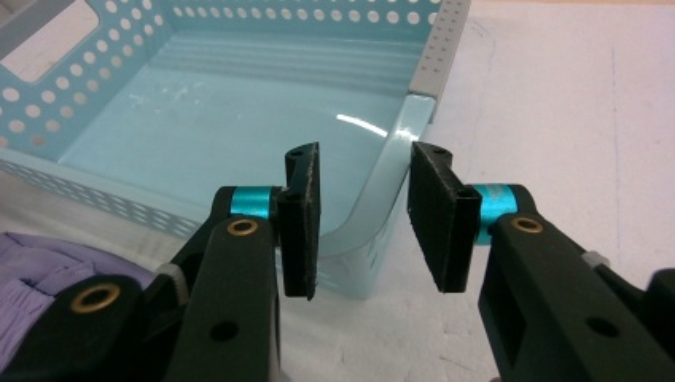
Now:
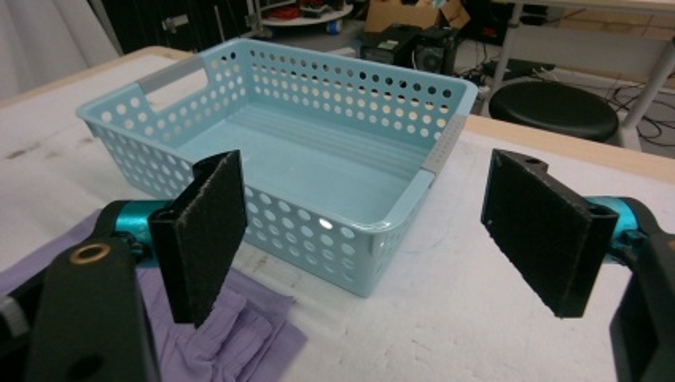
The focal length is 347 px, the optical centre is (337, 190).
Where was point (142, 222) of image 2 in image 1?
on the gripper
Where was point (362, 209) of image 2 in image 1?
[342, 157]
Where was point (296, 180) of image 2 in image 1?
[248, 133]
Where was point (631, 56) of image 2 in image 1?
out of view
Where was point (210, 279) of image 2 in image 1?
on the gripper
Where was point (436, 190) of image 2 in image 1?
[444, 103]
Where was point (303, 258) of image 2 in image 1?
hidden
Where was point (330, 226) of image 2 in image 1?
hidden
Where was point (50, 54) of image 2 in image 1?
out of view
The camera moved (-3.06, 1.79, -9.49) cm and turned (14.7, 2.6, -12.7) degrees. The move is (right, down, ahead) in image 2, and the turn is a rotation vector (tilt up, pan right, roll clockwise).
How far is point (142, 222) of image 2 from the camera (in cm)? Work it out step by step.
Same point in image 1: it moves with the camera, so can't triangulate
Estimated depth: about 7.9 cm
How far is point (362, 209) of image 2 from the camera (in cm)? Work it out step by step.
Same point in image 1: (342, 157)
Lens distortion: small
Corrected for the turn = (342, 157) rotated by (-14.7, -2.6, 12.7) degrees = (324, 246)
Disparity in x = 324 - 362 = -38 px
Pixels from centre = 324 - 337 = -13 px
Depth = (focal length * move right - pixels from centre * move ahead) / disparity = (347 * (-3.06) - (-13) * (-9.49)) / (-38) = (-1061.82 - 123.37) / (-38) = -1185.19 / (-38) = 31.2 cm
